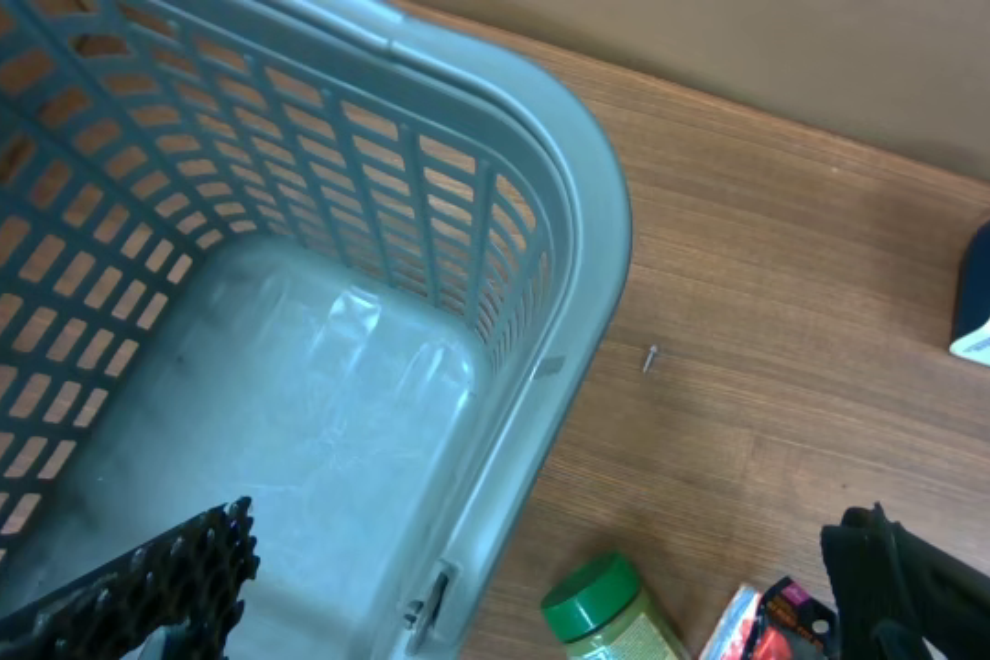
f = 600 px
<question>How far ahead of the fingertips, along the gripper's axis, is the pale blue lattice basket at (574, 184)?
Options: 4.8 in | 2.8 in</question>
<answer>4.8 in</answer>
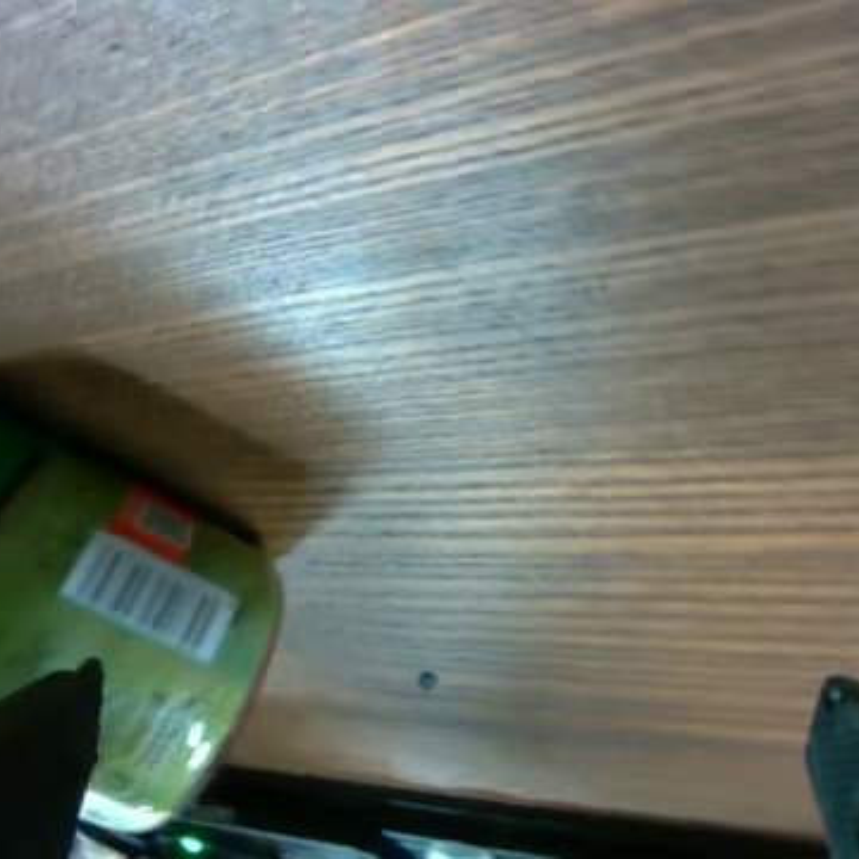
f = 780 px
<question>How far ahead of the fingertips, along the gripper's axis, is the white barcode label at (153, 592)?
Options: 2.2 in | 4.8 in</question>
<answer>2.2 in</answer>
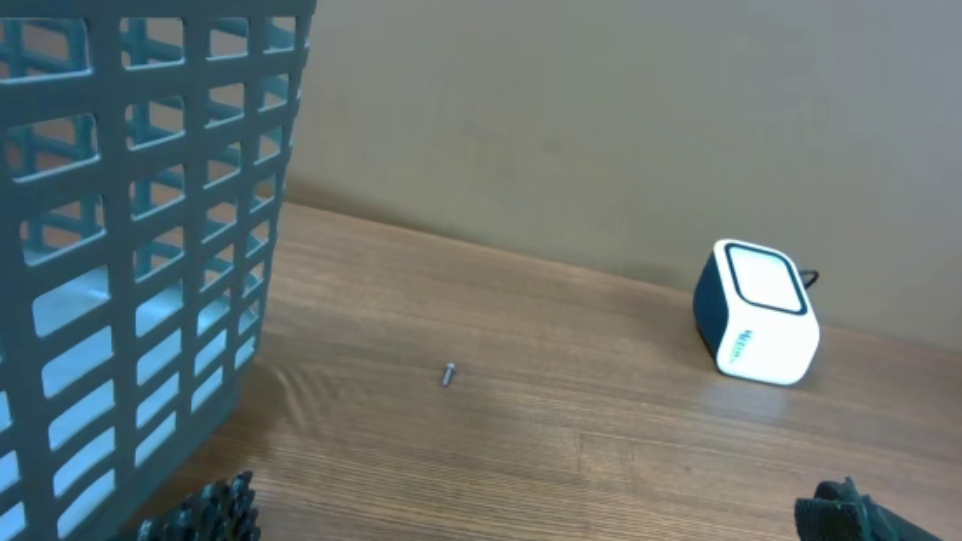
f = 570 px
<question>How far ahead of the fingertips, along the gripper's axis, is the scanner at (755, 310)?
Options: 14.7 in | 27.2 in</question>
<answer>14.7 in</answer>
